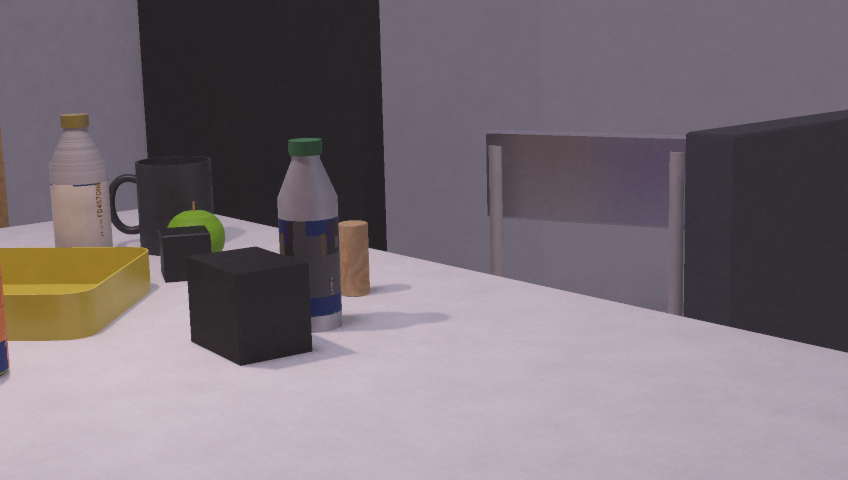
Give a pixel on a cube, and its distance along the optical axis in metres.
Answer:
(181, 247), 1.397 metres

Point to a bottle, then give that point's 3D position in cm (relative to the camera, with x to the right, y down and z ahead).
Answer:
(312, 230), at (-10.0, -0.8, 116.2)

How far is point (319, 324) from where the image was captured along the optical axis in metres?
1.179

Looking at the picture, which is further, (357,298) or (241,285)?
(357,298)

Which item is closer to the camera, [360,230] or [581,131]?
[360,230]

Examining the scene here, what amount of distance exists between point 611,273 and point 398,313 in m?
3.480

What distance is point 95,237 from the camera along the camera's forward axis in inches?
55.41

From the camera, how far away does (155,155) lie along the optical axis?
9.929 feet

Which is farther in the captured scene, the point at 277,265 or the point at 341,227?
the point at 341,227

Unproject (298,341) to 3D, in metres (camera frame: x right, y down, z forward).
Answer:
(-0.107, 0.086, 1.108)

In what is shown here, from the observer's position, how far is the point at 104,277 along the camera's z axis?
4.553 ft

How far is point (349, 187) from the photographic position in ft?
8.068

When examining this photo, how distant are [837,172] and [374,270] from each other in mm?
1202

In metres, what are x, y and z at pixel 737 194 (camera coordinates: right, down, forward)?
(0.516, -0.075, 2.143)

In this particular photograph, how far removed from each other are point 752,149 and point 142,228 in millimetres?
1073

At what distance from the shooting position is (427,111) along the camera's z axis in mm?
4869

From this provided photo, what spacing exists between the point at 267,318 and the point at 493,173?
1.607 m

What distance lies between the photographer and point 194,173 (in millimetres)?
1537

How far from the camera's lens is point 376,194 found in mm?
2449
